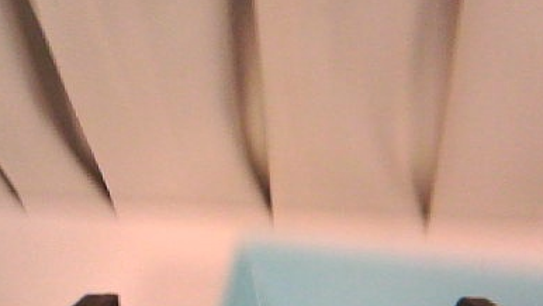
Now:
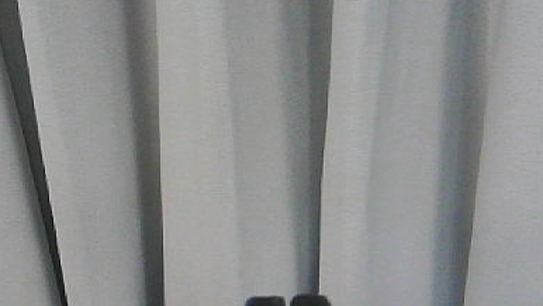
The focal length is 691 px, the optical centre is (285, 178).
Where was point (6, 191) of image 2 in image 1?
out of view
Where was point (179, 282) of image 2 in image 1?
out of view
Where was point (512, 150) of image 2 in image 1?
out of view
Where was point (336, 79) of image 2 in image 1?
out of view
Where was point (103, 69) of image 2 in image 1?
out of view
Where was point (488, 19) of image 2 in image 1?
out of view
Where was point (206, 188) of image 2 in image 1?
out of view
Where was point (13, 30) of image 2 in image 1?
out of view
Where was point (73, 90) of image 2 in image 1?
out of view
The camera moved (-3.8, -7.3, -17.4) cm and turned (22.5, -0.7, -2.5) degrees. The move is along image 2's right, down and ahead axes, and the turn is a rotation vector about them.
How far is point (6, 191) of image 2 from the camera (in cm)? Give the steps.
In image 1: out of view, so can't triangulate
Depth by eye ≈ 55.6 cm
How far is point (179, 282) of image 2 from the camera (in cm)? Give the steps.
In image 1: out of view, so can't triangulate
Depth by eye ≈ 56.0 cm
